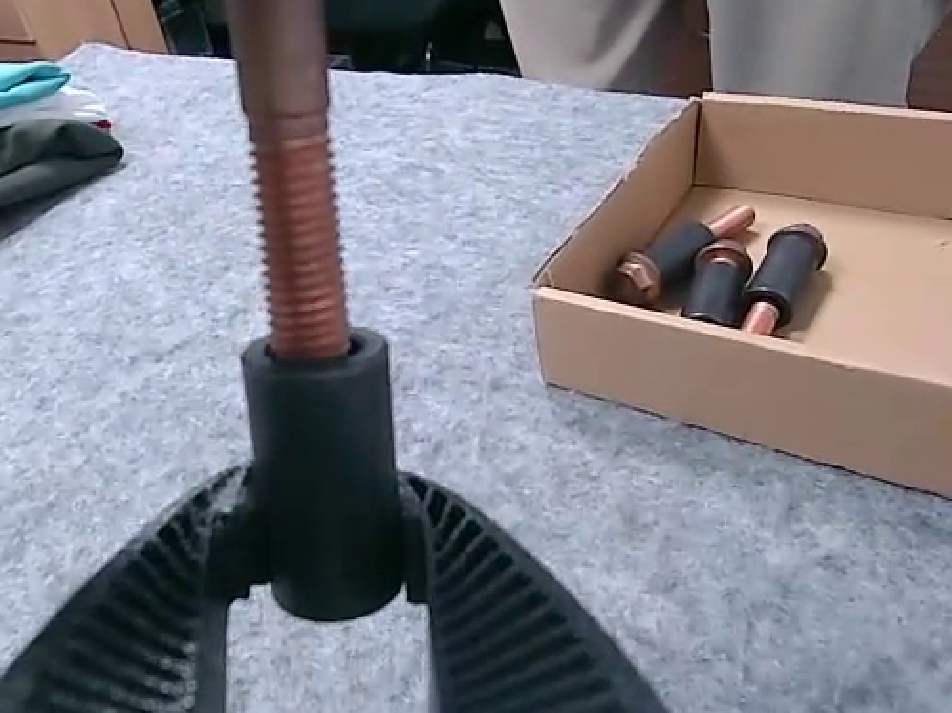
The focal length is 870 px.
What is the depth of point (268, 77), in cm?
9.7
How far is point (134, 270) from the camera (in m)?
0.41
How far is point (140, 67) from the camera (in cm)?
62.4
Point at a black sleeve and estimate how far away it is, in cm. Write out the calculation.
Pixel: (322, 473)
Endpoints: (253, 482), (396, 472)
Span in the image = √((396 - 253)² + (482 - 472)²) = 143 px
Real span ≈ 2.0 cm
Depth = focal length × real span / span in the image = 870 × 2.0 / 143 = 12.2 cm
